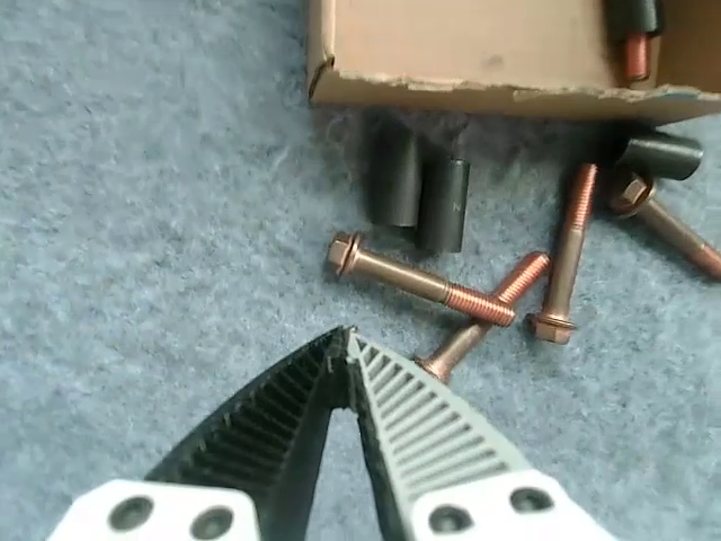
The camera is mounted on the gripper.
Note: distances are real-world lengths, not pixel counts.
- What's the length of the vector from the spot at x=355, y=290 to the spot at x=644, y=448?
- Approximately 15 centimetres.
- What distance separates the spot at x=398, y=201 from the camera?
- Approximately 19 centimetres.
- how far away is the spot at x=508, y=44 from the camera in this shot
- Approximately 20 centimetres.
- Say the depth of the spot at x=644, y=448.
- Approximately 23 centimetres.
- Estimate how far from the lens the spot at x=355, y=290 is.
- Approximately 20 centimetres.
